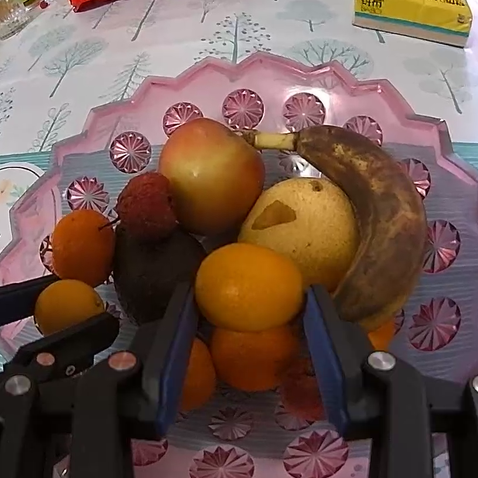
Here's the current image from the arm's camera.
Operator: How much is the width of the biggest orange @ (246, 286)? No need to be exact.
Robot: 35 millimeters.
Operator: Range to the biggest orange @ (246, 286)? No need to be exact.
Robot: 108 millimeters.
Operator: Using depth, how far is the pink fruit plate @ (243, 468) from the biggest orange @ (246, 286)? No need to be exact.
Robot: 93 millimeters.
